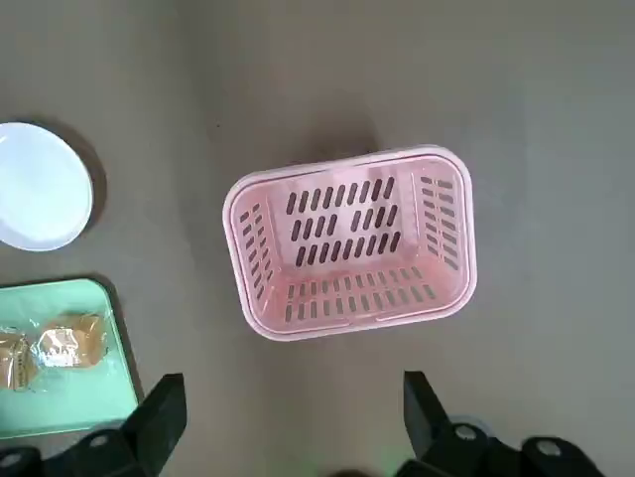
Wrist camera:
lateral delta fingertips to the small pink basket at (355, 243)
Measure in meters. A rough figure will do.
0.06 m right.
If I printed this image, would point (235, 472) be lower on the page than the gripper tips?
Yes.
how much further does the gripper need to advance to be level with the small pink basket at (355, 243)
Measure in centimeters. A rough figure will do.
Roughly 43 cm.
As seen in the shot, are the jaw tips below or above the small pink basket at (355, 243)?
Below.
